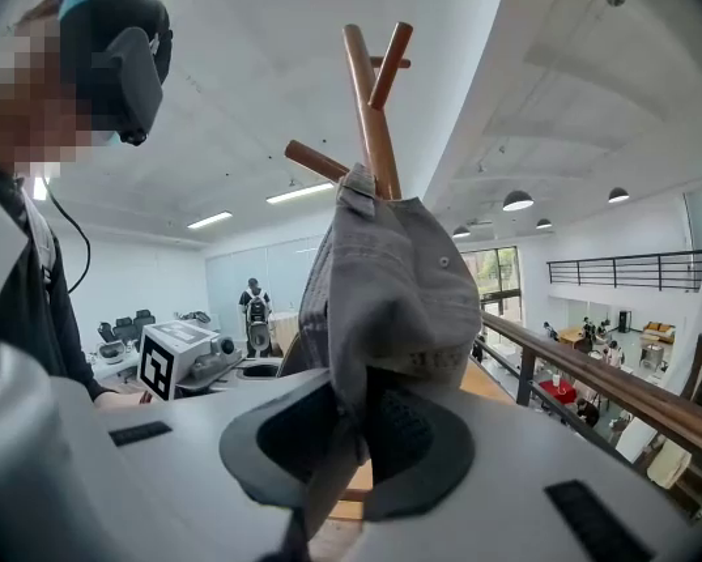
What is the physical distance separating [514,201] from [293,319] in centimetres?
407.1

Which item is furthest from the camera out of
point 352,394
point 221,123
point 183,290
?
point 183,290

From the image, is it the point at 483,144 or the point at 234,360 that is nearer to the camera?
the point at 234,360

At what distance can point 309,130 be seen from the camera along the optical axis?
2.478m

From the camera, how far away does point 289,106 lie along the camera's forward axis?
1.991m

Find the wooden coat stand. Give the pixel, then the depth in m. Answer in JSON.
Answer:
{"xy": [367, 90], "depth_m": 0.161}

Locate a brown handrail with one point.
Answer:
(639, 404)

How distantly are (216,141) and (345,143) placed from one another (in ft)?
6.741

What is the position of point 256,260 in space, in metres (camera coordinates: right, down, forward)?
(-2.187, -0.462, 4.323)

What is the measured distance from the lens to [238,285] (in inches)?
173.30

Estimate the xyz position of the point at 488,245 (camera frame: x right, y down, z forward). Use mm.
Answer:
(3726, -956, 4667)

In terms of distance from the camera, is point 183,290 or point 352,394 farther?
point 183,290

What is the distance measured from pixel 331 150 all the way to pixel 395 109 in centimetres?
138.0

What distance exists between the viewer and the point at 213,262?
4.539 meters

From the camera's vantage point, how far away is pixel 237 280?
4.410m

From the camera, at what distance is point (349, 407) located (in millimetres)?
93

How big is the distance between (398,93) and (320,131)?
130.2 cm

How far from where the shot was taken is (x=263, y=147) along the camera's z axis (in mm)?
2644

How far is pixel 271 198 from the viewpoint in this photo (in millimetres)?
2955
